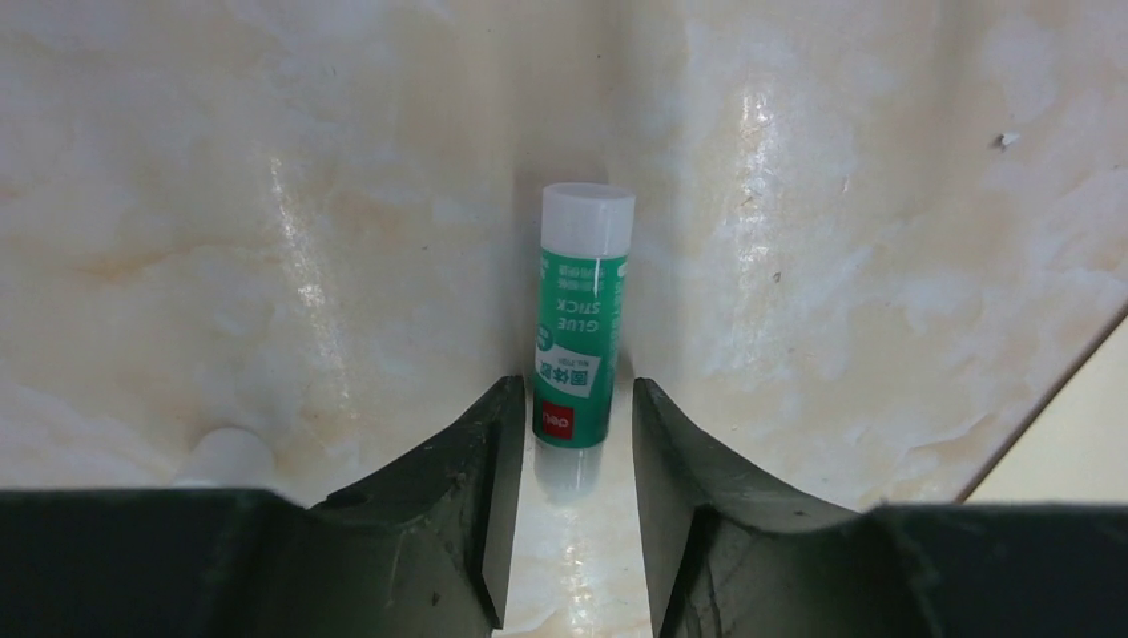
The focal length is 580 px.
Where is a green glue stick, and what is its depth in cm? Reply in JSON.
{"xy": [589, 209], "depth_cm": 11.9}
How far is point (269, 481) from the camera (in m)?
0.154
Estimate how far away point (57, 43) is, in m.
0.110
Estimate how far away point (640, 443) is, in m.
0.130
